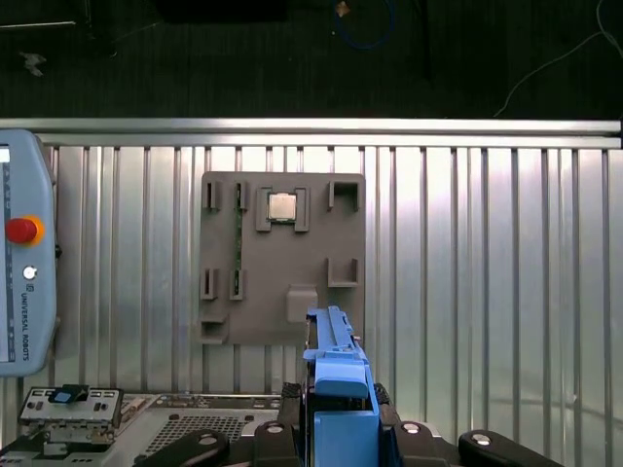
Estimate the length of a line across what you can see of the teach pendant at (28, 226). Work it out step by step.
Physical size ≈ 28.8 cm
Endpoints: (28, 131), (28, 375)
Apparent size = 375 − 131 = 244 px
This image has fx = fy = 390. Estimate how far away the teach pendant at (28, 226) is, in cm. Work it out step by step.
Depth = focal length × physical size / apparent size = 390 × 28.8 / 244 = 46.0 cm
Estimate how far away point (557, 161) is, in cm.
49.6
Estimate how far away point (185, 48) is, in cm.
131.9
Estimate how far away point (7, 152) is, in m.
0.452
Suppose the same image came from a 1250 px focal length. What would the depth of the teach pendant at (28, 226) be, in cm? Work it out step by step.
Depth = focal length × physical size / apparent size = 1250 × 28.8 / 244 = 147.5 cm
